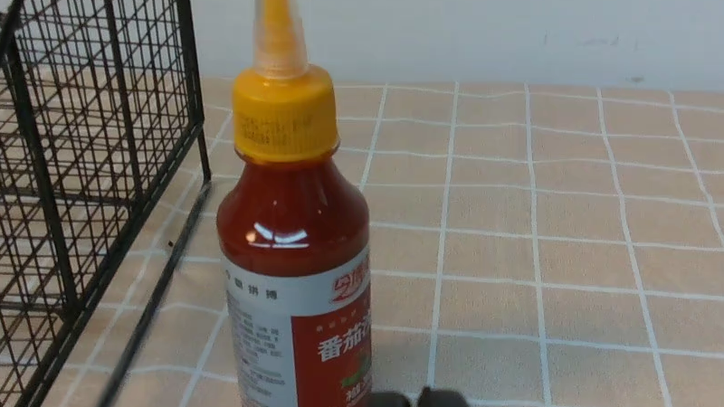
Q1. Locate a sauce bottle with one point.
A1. (295, 260)

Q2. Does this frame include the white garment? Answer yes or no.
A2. no

